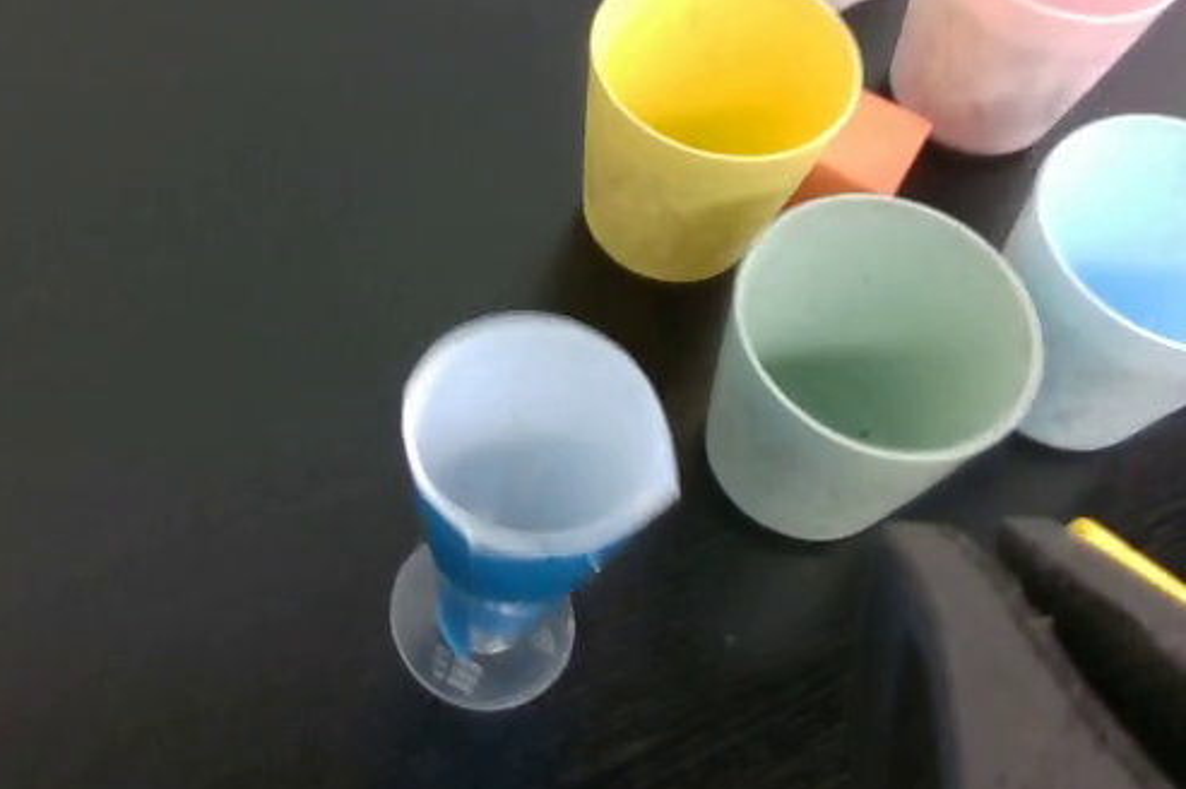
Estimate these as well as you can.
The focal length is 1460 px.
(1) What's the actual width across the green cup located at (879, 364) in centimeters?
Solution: 10.4 centimetres
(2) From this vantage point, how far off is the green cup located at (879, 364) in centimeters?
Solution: 44.3 centimetres
